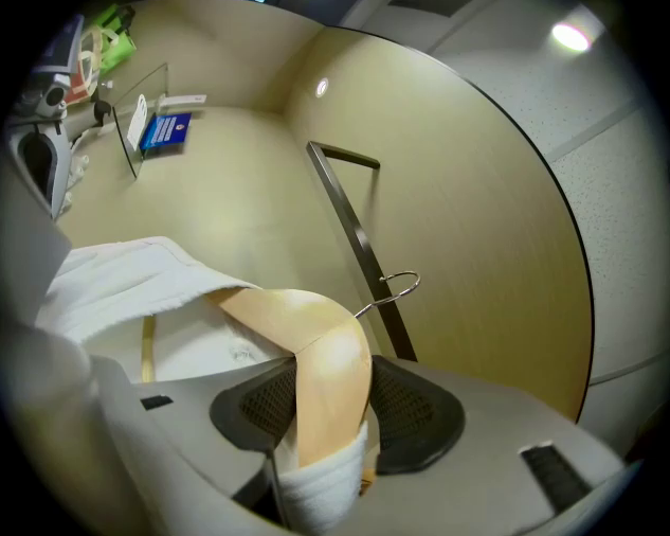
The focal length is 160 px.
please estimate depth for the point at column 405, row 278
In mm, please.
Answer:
About 378 millimeters.
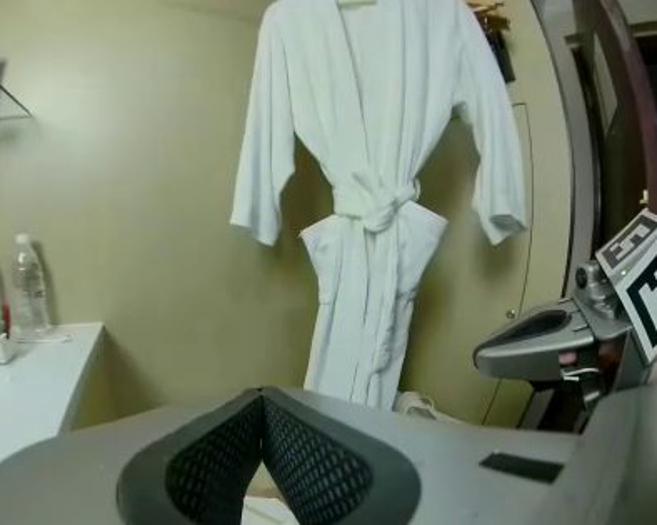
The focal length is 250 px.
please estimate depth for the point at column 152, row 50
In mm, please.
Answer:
About 397 millimeters.
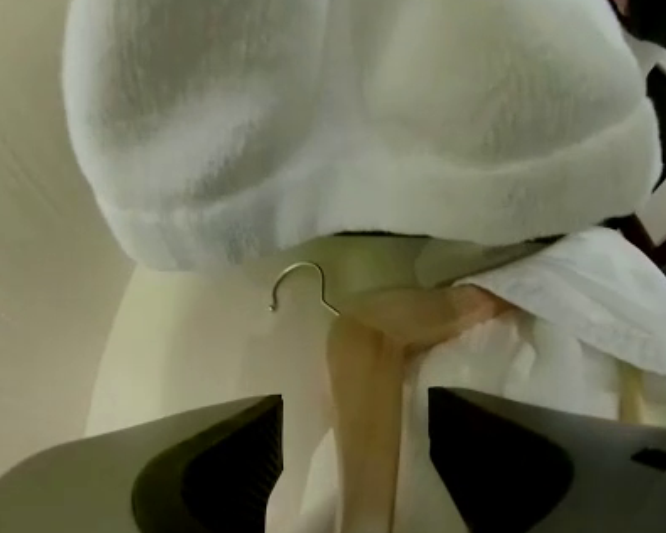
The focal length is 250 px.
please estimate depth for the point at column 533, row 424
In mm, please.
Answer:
About 42 millimeters.
